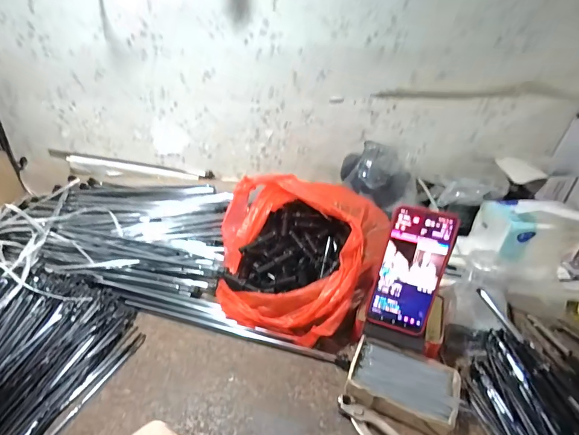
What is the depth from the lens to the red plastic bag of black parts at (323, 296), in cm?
58.3
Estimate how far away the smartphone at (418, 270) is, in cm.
48.1
